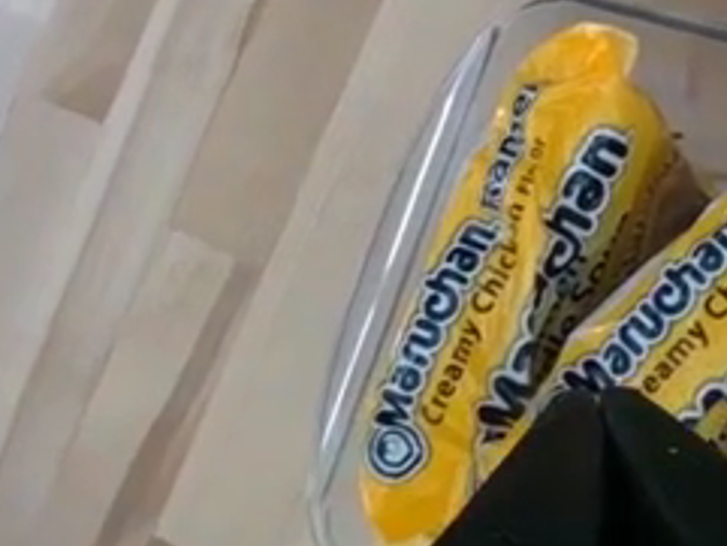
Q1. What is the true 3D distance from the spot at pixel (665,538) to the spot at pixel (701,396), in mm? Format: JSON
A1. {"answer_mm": 175}

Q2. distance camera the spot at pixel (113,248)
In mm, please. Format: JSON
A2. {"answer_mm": 401}

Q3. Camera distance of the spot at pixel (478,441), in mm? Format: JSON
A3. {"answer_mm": 228}

